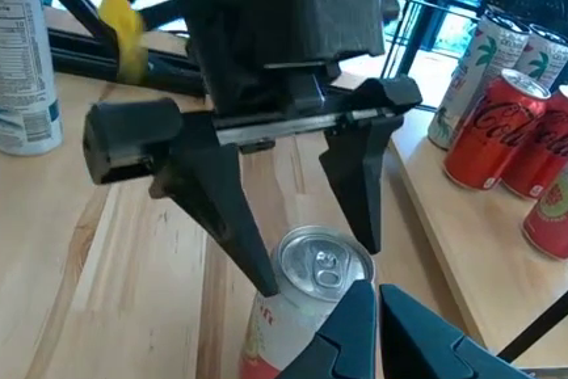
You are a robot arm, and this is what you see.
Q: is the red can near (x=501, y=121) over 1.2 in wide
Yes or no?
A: yes
